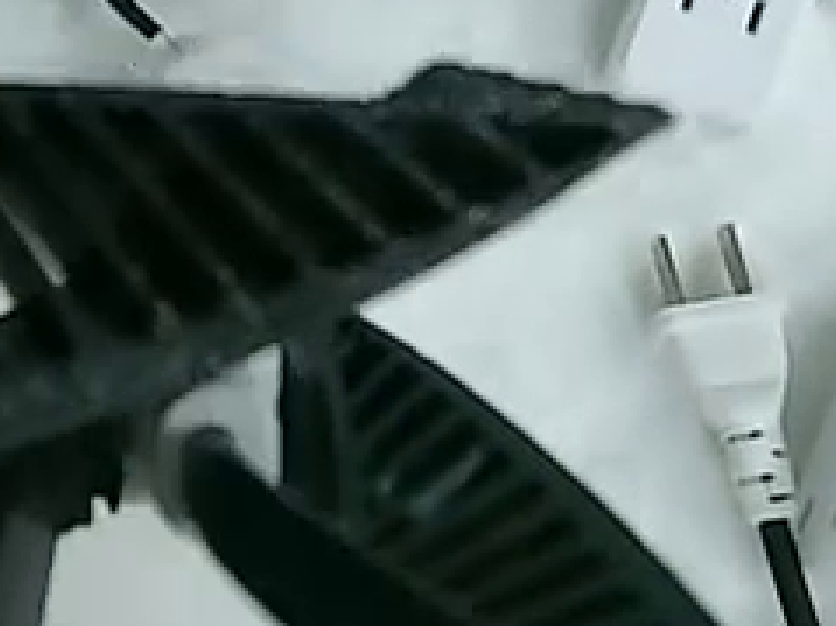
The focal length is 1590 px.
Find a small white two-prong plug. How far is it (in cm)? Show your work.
Pixel: (725, 337)
Edge pixels: (695, 391), (786, 347)
Span in pixels = √((786 - 695)² + (391 - 347)²) = 101 px
Physical span ≈ 1.7 cm
Depth = focal length · physical span / span in pixels = 1590 · 1.7 / 101 = 26.8 cm
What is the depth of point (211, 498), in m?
0.10
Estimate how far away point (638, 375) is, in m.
0.28
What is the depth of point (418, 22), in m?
0.30
